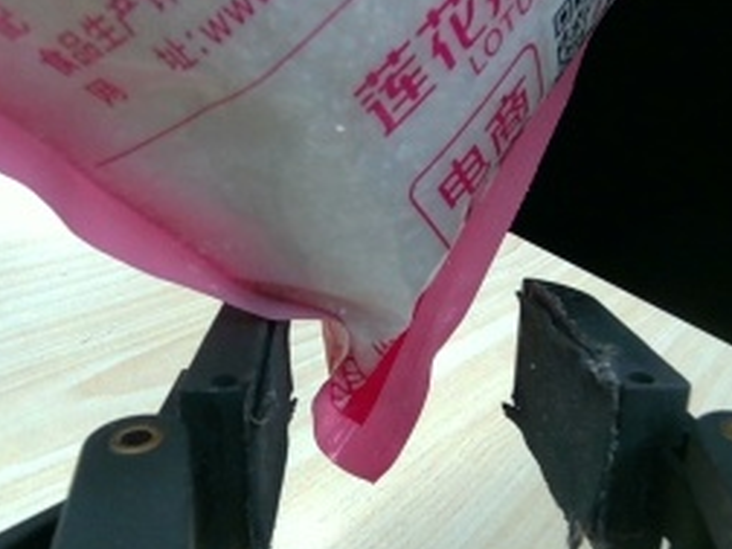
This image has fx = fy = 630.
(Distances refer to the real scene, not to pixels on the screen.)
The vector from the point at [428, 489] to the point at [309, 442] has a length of 4 cm.
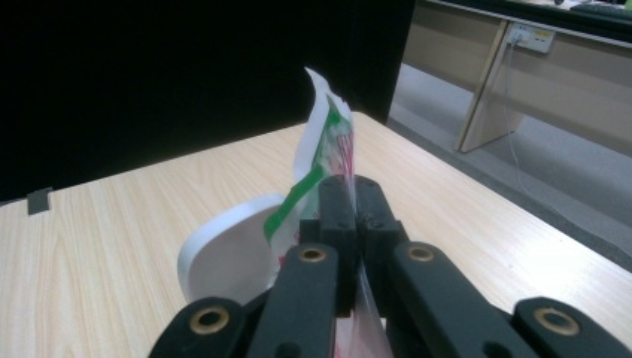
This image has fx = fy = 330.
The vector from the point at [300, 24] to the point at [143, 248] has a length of 79 cm.
